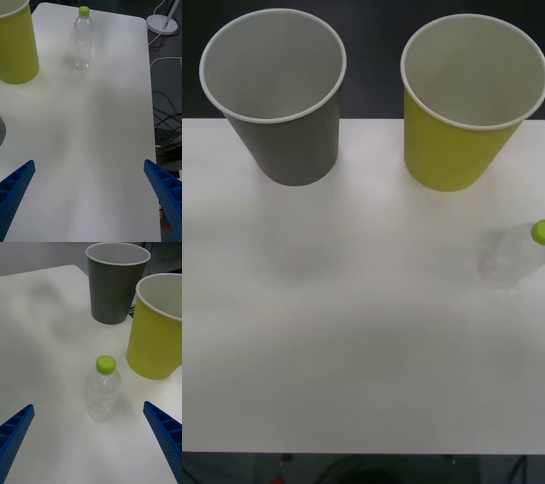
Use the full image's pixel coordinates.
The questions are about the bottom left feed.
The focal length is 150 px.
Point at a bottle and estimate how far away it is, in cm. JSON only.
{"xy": [102, 391], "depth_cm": 25.4}
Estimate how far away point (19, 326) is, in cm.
59.8
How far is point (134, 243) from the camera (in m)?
2.045
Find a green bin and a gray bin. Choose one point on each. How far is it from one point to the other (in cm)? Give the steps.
Green bin: at (157, 327), depth ≈ 30.6 cm
Gray bin: at (115, 281), depth ≈ 45.8 cm
Gap in the image plane ≈ 18.9 cm
Depth gap = 45.8 − 30.6 = 15.2 cm
Straight-line distance = √(gap in the image plane² + depth gap²) = √(18.9² + 15.2²) = 24.3 cm
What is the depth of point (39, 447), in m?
0.337
